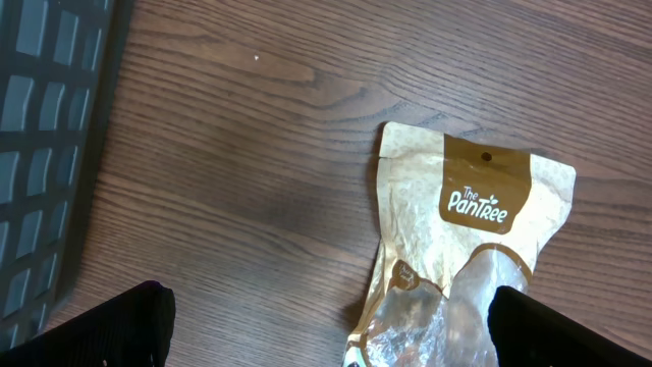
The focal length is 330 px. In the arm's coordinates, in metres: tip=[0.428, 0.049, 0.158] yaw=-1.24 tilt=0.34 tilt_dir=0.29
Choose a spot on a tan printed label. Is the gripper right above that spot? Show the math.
Tan printed label: pixel (487, 179)
Spot straight below the gripper: (323, 203)
Error right in the image ≈ 0.112 m
Error up in the image ≈ 0.023 m
Image right, in the arm's axes = (cos(yaw), sin(yaw)) = (cos(-1.24), sin(-1.24)) = (0.325, -0.946)
Image up, in the arm's axes = (-sin(yaw), cos(yaw)) = (0.946, 0.325)
Move = error right · image right + error up · image up = 0.112 · (0.325, -0.946) + 0.023 · (0.946, 0.325) = (0.058, -0.098) m
Target = tip + move = (0.428, 0.049) + (0.058, -0.098) = (0.486, -0.049) m
Length of the move = √(0.058² + (-0.098)²) = 0.114 m
Lined up (within 0.02 m)? 0.114 ≥ 0.02, so no
